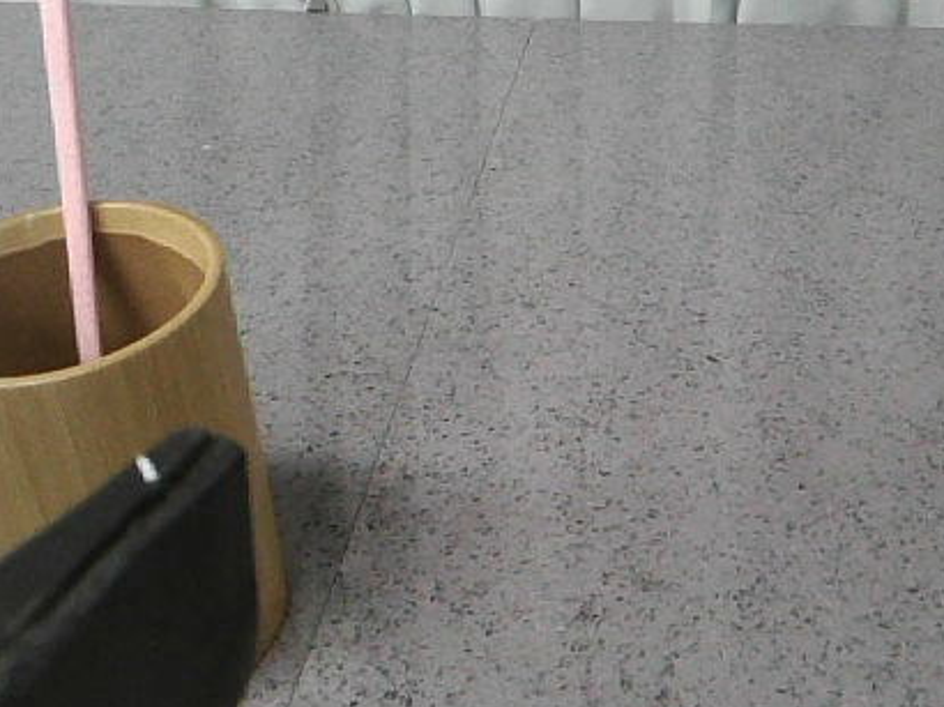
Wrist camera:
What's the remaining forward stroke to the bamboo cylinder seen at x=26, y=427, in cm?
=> 13.3cm
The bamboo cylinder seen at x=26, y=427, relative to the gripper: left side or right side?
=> left
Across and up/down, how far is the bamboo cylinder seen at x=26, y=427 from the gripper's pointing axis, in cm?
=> 13.4cm left, 7.5cm down
